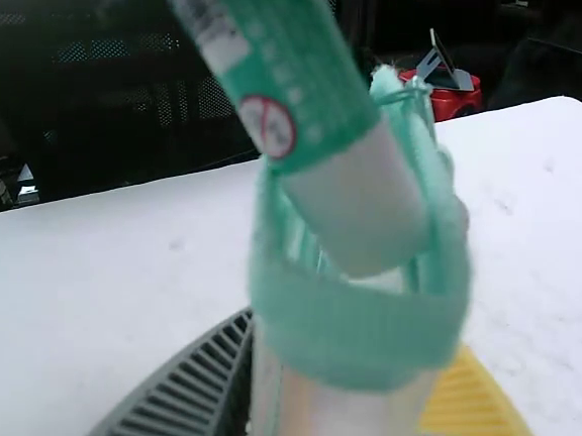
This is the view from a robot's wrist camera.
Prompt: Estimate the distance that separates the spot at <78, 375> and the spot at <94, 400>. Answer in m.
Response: 0.024 meters

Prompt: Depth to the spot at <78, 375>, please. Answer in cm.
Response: 29.2 centimeters

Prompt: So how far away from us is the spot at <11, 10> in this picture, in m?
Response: 0.466 meters

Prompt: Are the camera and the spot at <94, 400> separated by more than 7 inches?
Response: Yes

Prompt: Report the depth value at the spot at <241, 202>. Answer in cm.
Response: 43.2 centimeters

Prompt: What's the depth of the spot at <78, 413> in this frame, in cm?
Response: 27.2 centimeters

